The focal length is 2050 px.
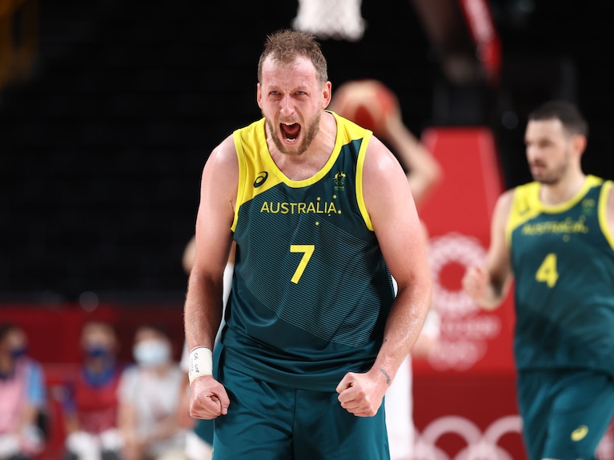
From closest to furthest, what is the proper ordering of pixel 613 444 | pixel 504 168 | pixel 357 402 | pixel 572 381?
1. pixel 357 402
2. pixel 572 381
3. pixel 613 444
4. pixel 504 168

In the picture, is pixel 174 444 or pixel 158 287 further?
pixel 158 287

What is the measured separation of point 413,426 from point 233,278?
388 inches

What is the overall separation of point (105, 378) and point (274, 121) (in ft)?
46.5

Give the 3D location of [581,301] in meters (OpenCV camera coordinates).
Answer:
(1.54, 0.40, 11.51)

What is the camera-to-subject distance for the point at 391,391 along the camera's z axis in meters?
11.9

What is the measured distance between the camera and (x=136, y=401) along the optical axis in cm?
1963

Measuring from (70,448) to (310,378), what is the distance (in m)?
13.1

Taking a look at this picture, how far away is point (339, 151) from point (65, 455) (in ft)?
43.8

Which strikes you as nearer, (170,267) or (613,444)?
(613,444)

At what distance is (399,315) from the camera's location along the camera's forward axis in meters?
7.20

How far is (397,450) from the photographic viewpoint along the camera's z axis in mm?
12089

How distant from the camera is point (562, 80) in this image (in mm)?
21062

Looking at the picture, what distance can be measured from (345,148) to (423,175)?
24.9 feet

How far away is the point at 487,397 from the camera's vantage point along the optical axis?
17.4 m

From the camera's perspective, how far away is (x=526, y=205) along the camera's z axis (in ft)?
40.0

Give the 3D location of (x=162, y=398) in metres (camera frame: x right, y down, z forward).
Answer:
(-1.38, 1.61, 19.62)

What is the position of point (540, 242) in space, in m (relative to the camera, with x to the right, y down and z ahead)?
(1.34, 0.07, 11.80)

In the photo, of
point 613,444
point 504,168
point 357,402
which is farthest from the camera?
point 504,168

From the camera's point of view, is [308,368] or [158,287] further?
[158,287]

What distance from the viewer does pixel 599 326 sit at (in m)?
11.4

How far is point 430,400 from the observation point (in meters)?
17.6

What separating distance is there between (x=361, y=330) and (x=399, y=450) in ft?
16.0
